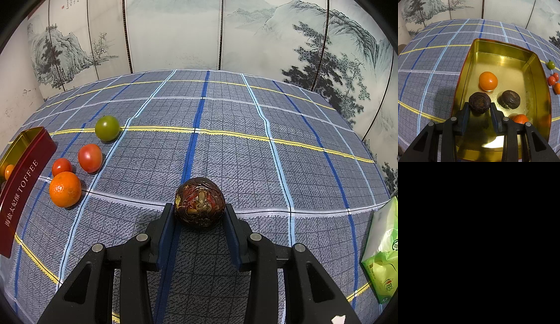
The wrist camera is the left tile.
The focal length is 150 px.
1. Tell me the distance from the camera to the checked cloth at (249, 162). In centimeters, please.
16.4 centimeters
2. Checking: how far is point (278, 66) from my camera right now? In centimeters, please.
53.3 centimeters
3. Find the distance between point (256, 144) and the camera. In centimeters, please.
18.4 centimeters
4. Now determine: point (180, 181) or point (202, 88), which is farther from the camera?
point (202, 88)
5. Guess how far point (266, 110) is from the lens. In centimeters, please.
24.5 centimeters
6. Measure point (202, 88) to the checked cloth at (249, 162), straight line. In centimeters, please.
21.9 centimeters
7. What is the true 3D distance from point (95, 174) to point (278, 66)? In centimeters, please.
80.4 centimeters
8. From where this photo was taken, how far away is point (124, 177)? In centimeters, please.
15.0 centimeters
